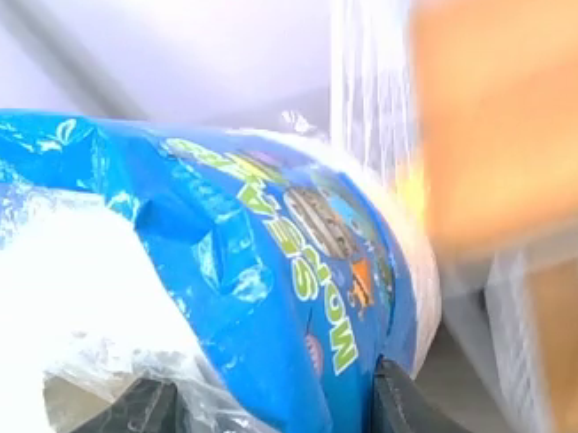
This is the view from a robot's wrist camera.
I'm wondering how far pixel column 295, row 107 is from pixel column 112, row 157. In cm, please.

70.6 centimeters

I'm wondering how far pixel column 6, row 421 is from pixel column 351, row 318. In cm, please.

6.4 centimeters

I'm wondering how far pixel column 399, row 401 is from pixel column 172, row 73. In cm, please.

76.0 centimeters

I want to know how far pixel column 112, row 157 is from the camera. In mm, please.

105 millimeters

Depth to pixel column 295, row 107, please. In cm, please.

80.2 centimeters

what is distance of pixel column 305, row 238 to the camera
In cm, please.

12.3 centimeters

